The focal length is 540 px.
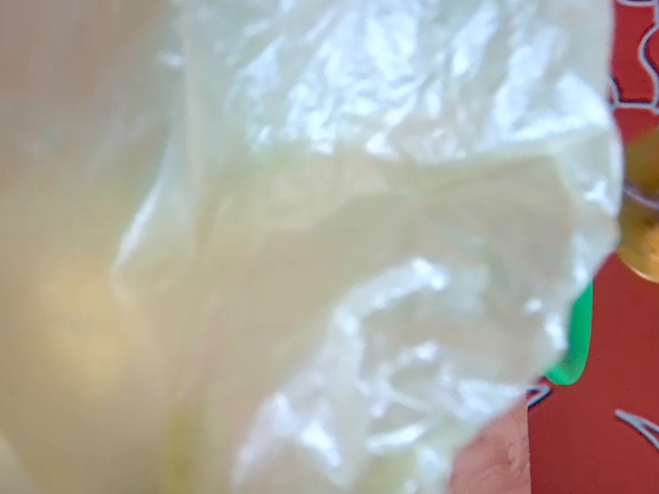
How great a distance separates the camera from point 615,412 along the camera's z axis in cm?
68.0

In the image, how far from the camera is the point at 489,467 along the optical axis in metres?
0.567

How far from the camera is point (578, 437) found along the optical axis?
0.692 m

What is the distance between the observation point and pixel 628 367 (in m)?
0.679
